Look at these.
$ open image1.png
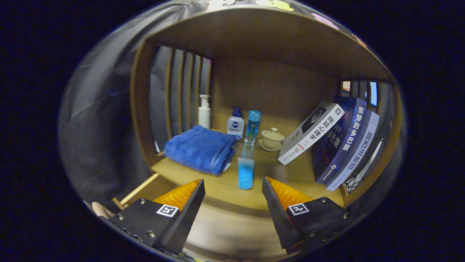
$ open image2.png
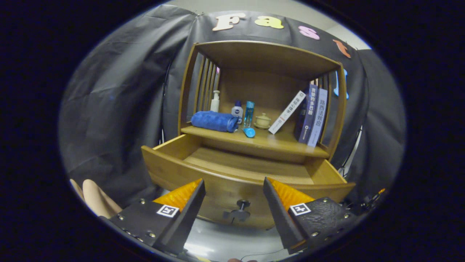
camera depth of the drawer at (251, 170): 38.9 cm
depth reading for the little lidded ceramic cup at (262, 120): 55.1 cm
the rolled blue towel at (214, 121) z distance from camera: 41.8 cm
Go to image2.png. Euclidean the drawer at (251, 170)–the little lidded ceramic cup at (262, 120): 28.6 cm
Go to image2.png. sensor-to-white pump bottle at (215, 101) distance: 58.6 cm
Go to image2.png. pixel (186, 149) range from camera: 40.9 cm
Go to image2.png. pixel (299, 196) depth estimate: 8.8 cm
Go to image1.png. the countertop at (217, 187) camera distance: 23.5 cm
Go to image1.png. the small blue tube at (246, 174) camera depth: 24.1 cm
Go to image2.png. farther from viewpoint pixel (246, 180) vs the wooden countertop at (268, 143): the wooden countertop at (268, 143)
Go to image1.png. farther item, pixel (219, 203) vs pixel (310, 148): pixel (310, 148)
